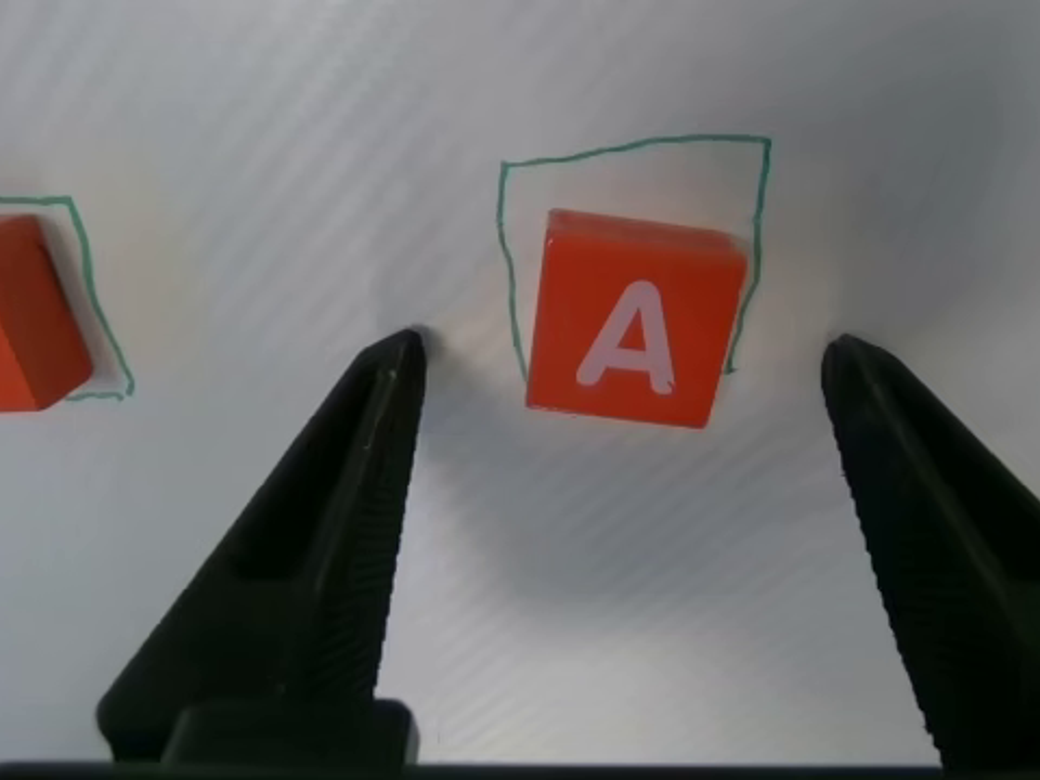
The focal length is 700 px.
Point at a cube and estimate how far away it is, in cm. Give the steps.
Location: (629, 319)
Opposite edges: (624, 420), (650, 222)
Size in the image = sqrt((650 - 624)**2 + (420 - 222)**2) = 200 px
True size ~ 3.1 cm
Distance = focal length * true size / size in the image = 700 * 3.1 / 200 = 10.8 cm
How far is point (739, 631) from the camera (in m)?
0.153
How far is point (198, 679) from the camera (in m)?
0.065
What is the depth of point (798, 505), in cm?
13.8
